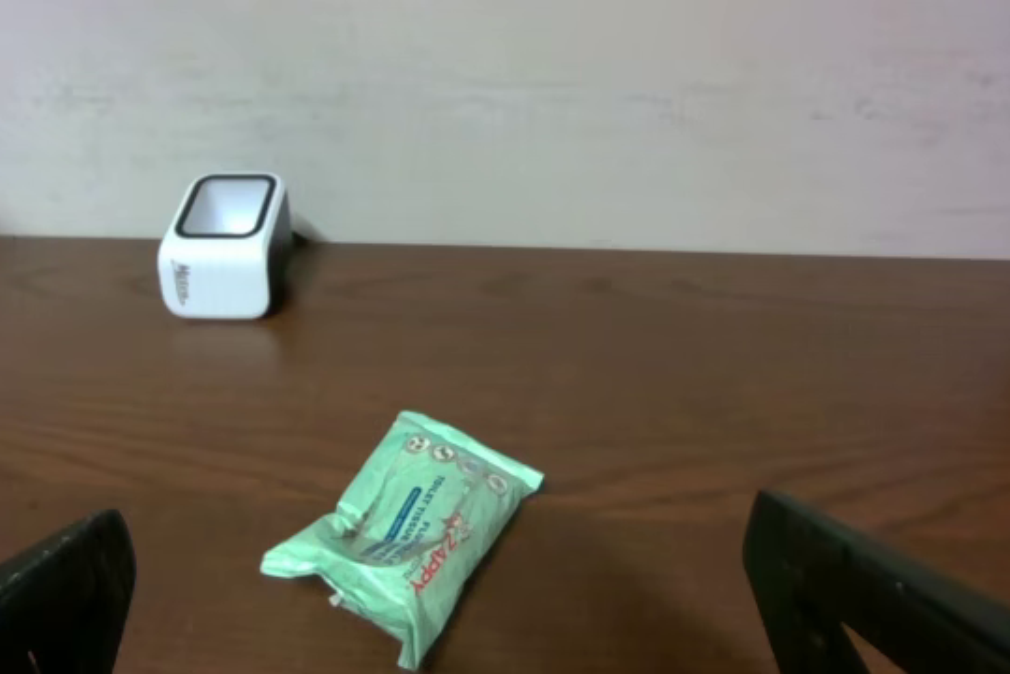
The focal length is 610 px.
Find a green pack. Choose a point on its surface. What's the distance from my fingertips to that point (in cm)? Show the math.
Where the fingertips would meet: pixel (425, 557), depth ≈ 9.5 cm
Green pack: pixel (434, 495), depth ≈ 28.4 cm
Forward = object depth - fingertip depth = 28.4 - 9.5 = 18.9 cm
Right of the fingertips ≈ 0.4 cm
Down from the fingertips ≈ 4.0 cm
Straight-line distance = √(forward² + right² + down²) = √(18.9² + 0.4² + 4.0²) = 19.3 cm
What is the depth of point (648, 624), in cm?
26.1
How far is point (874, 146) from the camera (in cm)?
52.6
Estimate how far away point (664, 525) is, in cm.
30.7
